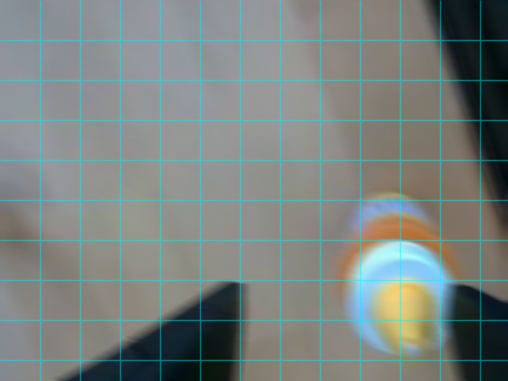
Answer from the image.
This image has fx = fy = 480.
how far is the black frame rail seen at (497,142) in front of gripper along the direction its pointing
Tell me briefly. Close to 0.104 m.
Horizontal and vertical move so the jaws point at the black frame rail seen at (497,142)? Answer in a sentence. I'd say 0.072 m to the right and 0.018 m up.
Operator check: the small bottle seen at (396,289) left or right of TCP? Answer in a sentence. It's right for the small bottle seen at (396,289).
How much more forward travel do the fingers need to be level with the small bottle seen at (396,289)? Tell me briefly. About 0.009 m.
